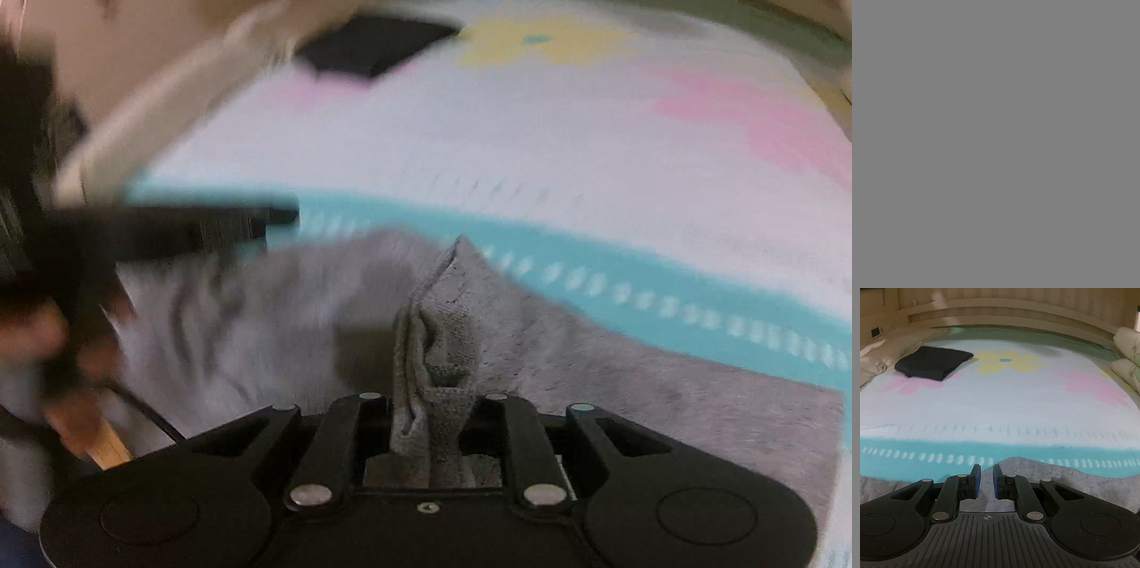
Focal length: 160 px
Prompt: What's the camera depth reading for pixel (1035, 489), in centimeters?
Response: 9.2

Prompt: how much farther is pixel (942, 365) compared to pixel (890, 414)
Measure in centimeters.
Response: 15.0

Prompt: What distance is there between the pastel flowered bedspread at (989, 408) and pixel (1035, 489), in centimeters?
Response: 31.3

Prompt: Please report the distance between the lens and the pastel flowered bedspread at (989, 408). Measure in centimeters.
Response: 38.9

Prompt: How far back from the lens is pixel (1114, 453), in centimeters?
Response: 31.1

Prompt: From where this photo was taken, how far away is pixel (950, 310), in centimeters?
Response: 93.8

Prompt: camera to pixel (1028, 450) distance pls
Measure in centimeters.
Response: 30.5

